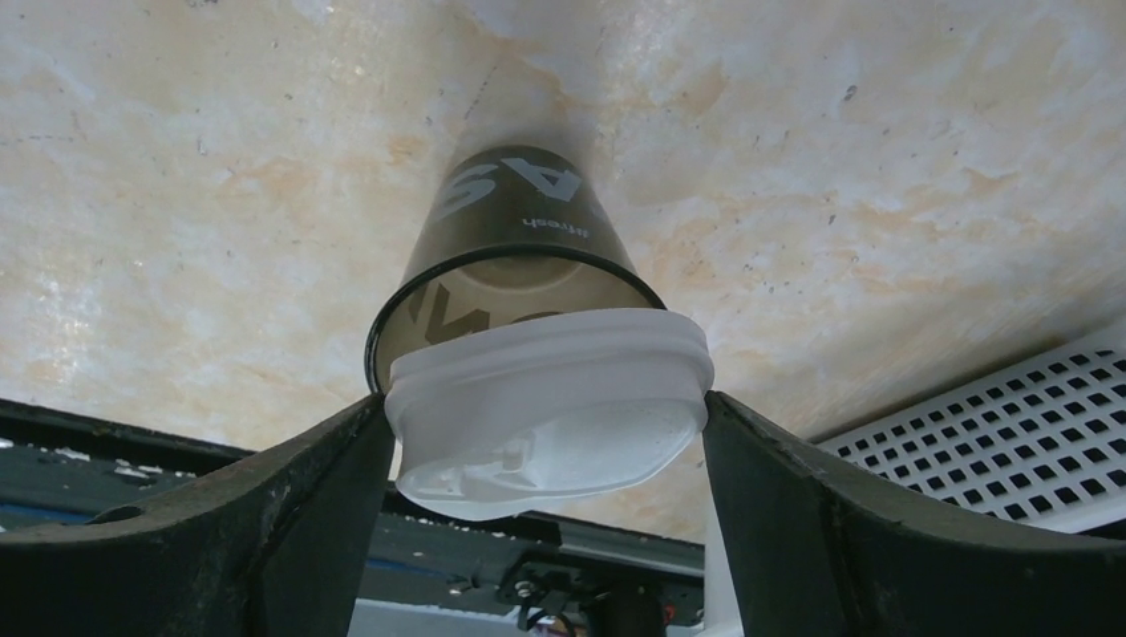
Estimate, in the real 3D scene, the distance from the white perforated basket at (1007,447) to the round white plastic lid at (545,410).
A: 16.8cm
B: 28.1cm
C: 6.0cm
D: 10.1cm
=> B
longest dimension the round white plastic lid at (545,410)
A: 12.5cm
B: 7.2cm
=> B
